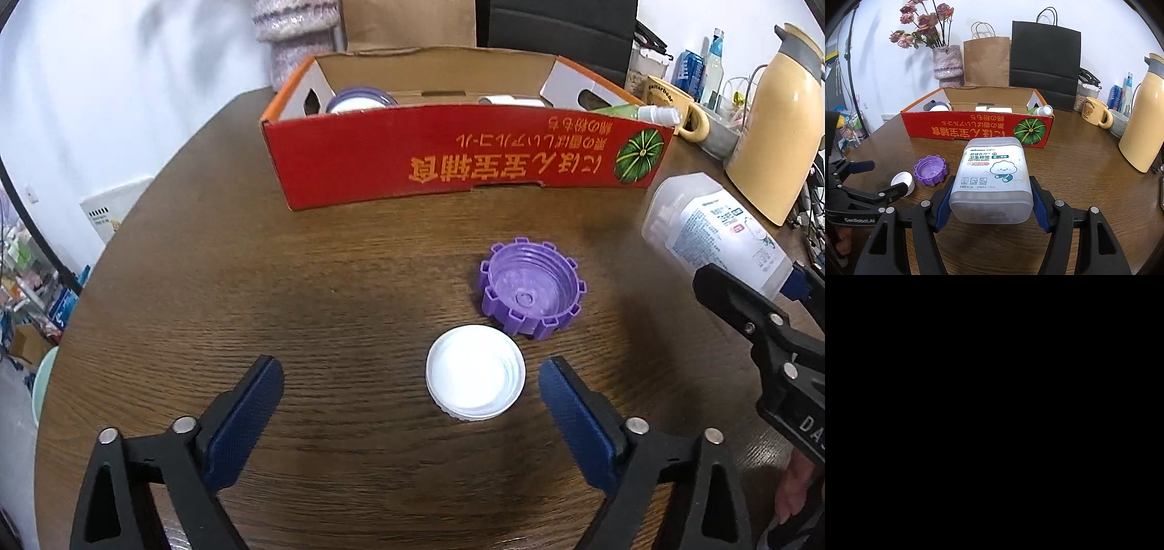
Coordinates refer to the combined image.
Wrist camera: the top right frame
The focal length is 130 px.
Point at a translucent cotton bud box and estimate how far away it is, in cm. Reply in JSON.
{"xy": [992, 180], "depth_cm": 9.2}
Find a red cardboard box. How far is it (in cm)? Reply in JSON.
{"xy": [977, 129], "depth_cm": 24.0}
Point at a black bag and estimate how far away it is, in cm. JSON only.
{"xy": [1045, 63], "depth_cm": 36.0}
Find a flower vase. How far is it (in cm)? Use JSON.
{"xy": [948, 65], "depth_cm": 43.6}
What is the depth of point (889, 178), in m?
0.177
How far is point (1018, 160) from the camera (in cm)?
10.8
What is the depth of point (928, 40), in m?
0.373
